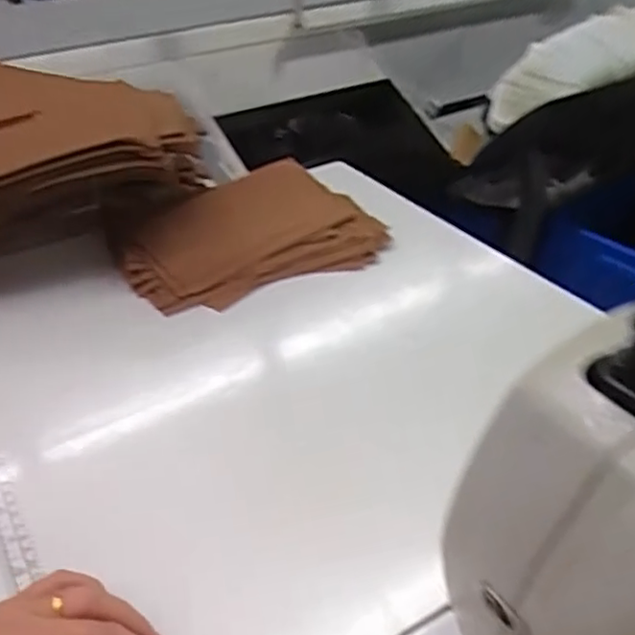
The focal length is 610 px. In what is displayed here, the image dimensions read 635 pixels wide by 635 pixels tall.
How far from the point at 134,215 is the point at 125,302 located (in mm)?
126

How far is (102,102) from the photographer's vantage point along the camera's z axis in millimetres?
636

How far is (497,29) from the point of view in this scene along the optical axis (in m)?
1.399

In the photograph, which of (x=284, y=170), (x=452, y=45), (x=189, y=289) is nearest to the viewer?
(x=189, y=289)

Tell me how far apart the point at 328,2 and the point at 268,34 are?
11.6cm

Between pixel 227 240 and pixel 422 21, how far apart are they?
812 millimetres

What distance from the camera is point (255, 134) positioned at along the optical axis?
1086mm

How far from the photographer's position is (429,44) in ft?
4.193

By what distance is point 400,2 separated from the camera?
1238 millimetres

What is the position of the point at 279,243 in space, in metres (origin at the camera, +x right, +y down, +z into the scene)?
(-0.039, -0.069, 0.606)

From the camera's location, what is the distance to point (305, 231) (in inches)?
24.36

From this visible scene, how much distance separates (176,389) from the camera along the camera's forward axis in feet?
1.861

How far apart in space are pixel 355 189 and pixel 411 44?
1.957ft

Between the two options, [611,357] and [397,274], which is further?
[397,274]

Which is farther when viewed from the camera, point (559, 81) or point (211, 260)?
point (559, 81)

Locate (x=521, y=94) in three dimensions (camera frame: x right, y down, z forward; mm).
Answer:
(330, -358, 1110)

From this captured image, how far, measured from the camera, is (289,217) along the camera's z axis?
24.83 inches

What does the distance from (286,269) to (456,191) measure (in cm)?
92.0

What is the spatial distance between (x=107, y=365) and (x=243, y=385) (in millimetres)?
130

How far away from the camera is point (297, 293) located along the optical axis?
583 millimetres

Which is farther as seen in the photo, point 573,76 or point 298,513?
point 573,76

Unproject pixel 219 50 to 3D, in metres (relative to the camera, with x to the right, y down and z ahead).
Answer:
(-0.164, -0.420, 1.037)

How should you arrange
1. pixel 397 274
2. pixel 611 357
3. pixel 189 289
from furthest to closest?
pixel 397 274, pixel 189 289, pixel 611 357
